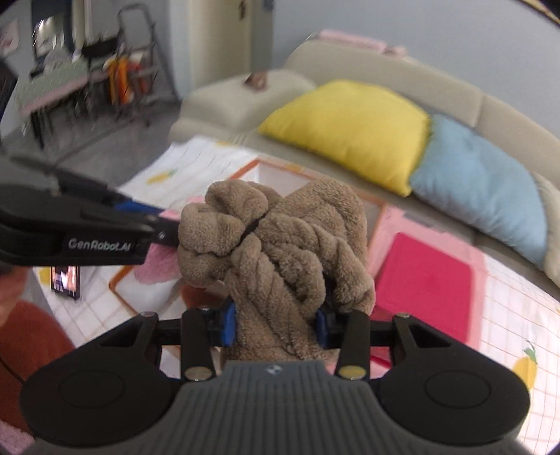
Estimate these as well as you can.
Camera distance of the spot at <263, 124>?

Roughly 68.6 cm from the viewpoint.

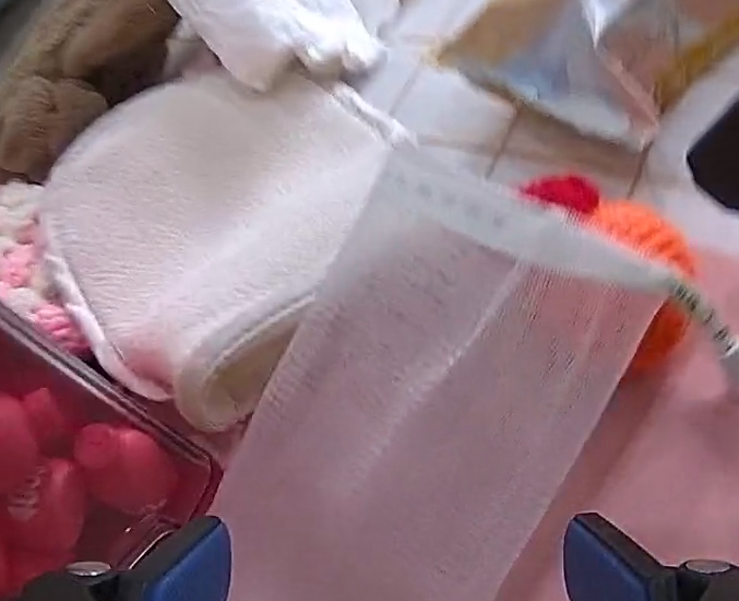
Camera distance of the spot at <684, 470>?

Roughly 18.4 cm from the viewpoint.

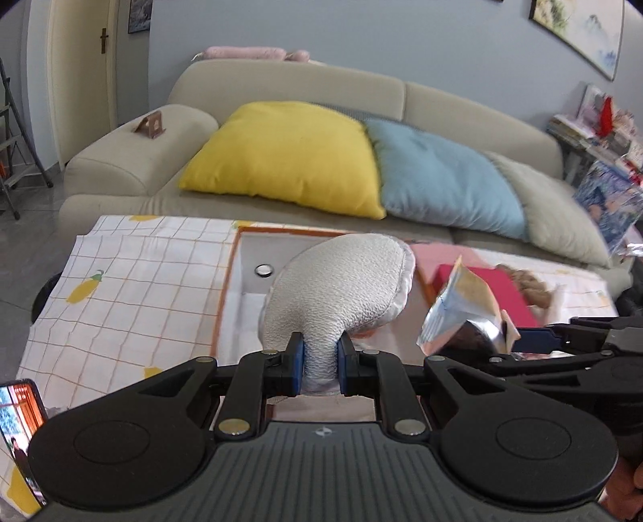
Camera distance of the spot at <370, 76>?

Roughly 104.7 cm from the viewpoint.

